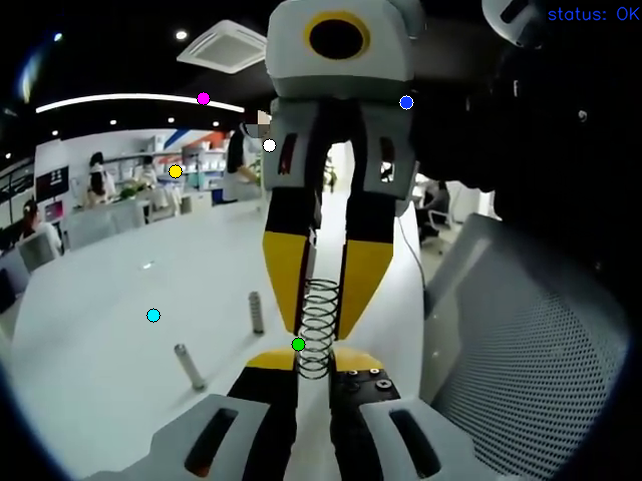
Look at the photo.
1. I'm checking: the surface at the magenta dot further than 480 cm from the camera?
no
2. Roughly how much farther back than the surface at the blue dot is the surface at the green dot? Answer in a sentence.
It's 13.6 cm deeper.
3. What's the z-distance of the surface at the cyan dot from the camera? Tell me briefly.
24.2 cm.
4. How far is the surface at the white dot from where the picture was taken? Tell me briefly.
Roughly 10.2 cm from the viewpoint.
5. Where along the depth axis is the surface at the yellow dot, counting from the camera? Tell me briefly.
334.6 cm.
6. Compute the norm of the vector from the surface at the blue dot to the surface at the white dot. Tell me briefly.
About 8.3 cm, straight-line.
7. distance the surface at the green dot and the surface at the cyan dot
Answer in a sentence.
My estimate is 22.9 cm.
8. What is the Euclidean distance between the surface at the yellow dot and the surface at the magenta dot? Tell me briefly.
About 158.6 cm.
